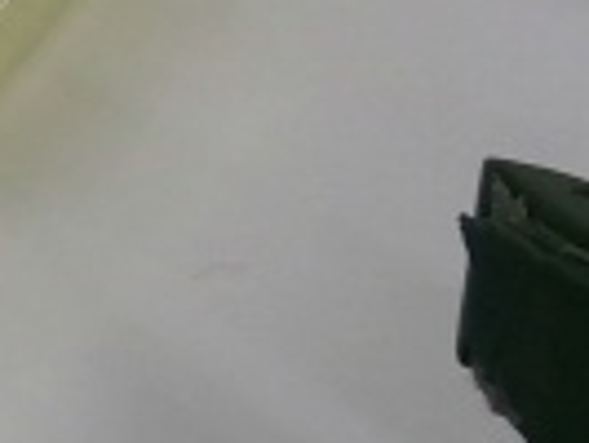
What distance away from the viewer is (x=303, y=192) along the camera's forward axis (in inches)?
7.71

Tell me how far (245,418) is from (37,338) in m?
0.04

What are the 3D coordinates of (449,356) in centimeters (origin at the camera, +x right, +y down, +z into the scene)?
(2.6, 2.4, 18.3)

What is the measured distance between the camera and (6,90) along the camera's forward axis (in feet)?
0.68

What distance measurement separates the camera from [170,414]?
0.18 metres

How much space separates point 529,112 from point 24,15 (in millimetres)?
110

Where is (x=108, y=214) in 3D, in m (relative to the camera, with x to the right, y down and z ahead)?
(-0.038, -0.001, 0.195)

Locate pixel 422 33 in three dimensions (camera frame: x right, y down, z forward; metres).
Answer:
(0.026, -0.039, 0.210)

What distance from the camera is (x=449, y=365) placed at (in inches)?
7.18

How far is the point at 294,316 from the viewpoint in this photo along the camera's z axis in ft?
0.61

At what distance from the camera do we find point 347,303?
0.19m

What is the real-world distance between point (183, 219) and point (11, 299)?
3.8cm

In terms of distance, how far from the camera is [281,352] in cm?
18.4

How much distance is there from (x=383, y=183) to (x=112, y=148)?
5.5 centimetres

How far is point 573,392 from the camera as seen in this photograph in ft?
0.29

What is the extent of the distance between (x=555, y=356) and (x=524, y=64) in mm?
124

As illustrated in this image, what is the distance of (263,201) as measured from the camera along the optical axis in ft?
0.64

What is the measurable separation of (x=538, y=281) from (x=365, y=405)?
3.60 inches
